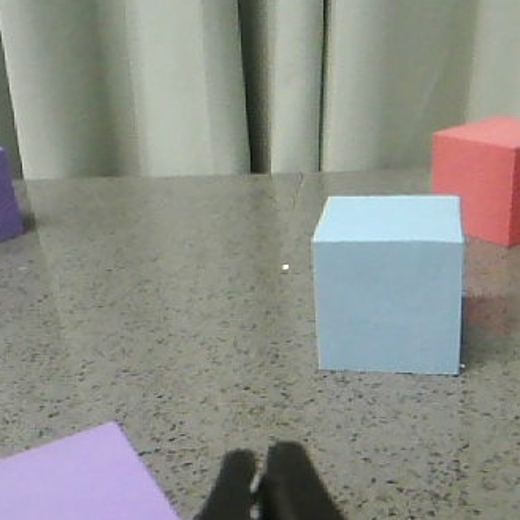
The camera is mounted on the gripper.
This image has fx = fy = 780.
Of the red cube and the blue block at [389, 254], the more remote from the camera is the red cube.
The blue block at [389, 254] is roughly 59 millimetres across.
